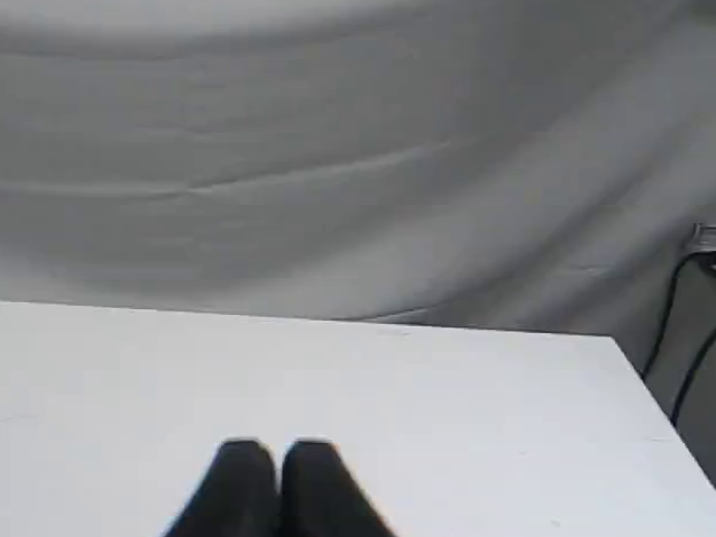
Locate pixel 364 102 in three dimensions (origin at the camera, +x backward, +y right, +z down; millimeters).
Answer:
(-1182, 7, -188)

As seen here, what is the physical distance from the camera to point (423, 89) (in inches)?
46.62

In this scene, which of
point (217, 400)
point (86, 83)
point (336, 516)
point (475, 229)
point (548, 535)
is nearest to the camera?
point (336, 516)

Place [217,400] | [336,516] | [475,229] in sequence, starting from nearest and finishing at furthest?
[336,516], [217,400], [475,229]

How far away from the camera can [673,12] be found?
1193 mm

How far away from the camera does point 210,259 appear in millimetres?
1272

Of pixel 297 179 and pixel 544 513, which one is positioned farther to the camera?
pixel 297 179

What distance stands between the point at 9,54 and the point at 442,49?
470 millimetres

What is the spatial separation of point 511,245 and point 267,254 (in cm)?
30.0

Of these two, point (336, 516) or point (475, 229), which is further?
point (475, 229)

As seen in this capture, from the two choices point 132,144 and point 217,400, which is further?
point 132,144

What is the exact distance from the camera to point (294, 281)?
131.5 centimetres

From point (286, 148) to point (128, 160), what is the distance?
0.183m

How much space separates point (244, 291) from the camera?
4.295 feet

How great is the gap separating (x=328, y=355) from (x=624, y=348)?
0.797 metres

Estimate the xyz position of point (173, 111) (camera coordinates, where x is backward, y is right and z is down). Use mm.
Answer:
(-1150, -206, -176)

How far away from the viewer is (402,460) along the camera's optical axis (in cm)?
55.2

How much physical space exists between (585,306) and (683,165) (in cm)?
20.7

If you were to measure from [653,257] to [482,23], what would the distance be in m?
0.378

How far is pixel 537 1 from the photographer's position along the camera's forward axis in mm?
1144

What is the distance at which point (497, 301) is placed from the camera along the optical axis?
4.364 feet

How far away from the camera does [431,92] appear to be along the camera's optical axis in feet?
3.896

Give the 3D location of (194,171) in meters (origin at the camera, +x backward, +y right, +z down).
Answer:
(-1.199, -0.191, -0.114)
